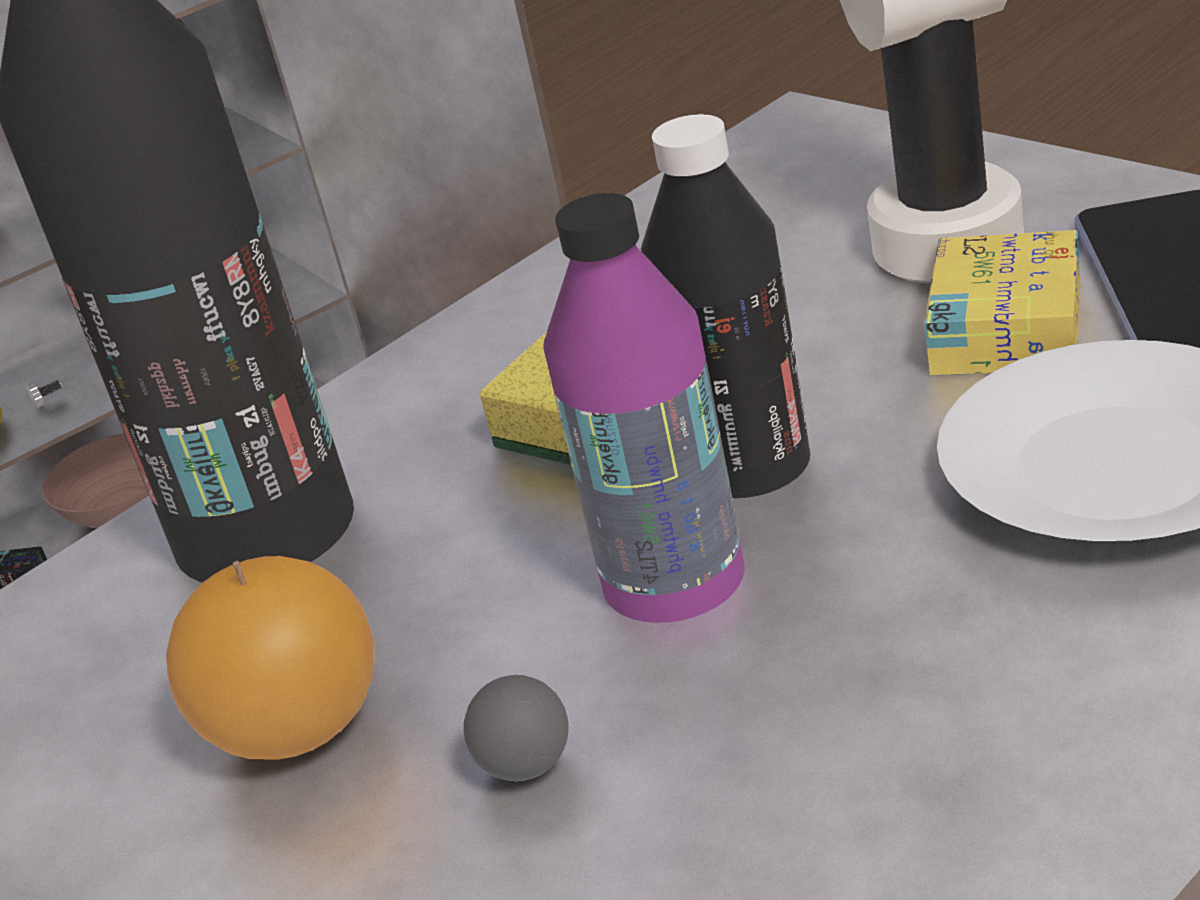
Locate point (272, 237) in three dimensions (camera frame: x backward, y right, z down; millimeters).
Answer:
(-2351, -410, -266)

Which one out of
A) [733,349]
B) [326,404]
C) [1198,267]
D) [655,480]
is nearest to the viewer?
[655,480]

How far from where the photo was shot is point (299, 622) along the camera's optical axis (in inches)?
28.18

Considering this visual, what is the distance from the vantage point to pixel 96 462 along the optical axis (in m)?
2.330

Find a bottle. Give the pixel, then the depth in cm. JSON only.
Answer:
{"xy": [731, 302], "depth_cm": 78.6}

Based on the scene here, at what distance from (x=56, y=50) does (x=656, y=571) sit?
313 mm

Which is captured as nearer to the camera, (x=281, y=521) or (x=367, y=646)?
(x=367, y=646)

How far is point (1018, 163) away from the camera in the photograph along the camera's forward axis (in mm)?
1054

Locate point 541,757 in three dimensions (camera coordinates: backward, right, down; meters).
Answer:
(-0.698, -0.022, 0.114)

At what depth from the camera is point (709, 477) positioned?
752 mm

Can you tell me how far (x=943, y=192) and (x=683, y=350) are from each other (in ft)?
0.925

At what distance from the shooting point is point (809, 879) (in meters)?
0.648

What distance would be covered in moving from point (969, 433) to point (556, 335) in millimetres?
207

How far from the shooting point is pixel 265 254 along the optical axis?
810mm

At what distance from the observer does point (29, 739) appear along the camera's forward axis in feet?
2.612

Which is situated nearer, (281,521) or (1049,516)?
(1049,516)

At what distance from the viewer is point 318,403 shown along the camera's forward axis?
2.817 feet

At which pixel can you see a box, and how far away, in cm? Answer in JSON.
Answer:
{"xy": [1001, 300], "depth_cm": 87.8}

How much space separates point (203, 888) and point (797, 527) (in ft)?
0.953
